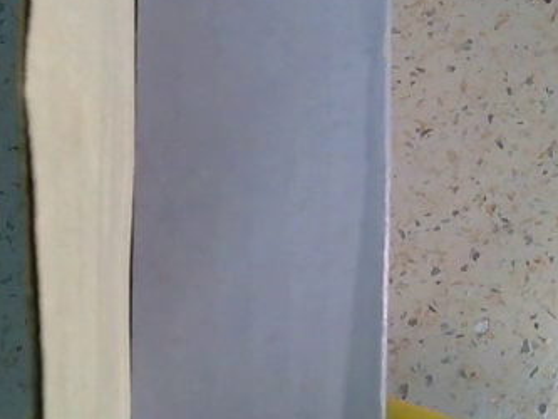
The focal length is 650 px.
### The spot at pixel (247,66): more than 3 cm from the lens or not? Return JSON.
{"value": true}

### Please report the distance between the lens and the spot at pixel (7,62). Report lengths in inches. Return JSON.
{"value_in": 8.2}

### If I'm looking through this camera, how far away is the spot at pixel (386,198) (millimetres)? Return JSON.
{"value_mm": 70}

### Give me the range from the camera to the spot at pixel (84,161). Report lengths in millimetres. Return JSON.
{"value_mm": 53}

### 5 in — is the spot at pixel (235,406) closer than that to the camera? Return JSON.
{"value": true}

